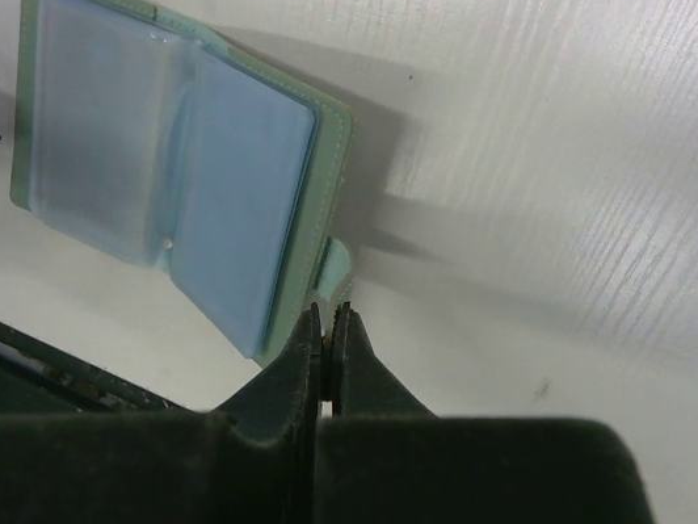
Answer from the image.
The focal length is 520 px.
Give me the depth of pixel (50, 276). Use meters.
0.254 meters.
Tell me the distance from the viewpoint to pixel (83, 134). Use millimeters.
207 millimeters.
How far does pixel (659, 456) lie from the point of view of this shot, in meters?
0.190 meters.
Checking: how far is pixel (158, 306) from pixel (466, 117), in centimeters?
16.1 centimeters.
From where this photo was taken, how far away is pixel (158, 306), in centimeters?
23.9 centimeters.
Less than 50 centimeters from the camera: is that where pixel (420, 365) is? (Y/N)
Y.
